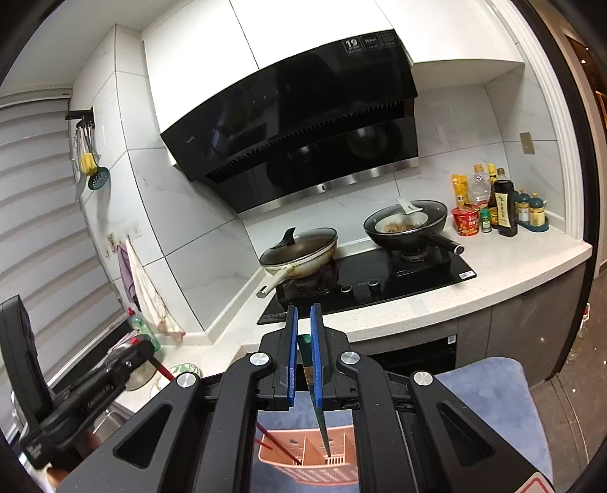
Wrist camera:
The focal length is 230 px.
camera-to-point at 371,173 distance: 93.2 cm.
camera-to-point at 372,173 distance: 93.3 cm.
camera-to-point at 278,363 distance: 8.1 cm.
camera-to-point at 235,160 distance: 83.0 cm.
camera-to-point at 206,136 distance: 70.1 cm.
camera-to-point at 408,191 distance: 98.4 cm.
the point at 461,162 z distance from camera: 86.6 cm.
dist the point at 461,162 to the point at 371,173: 46.9 cm.
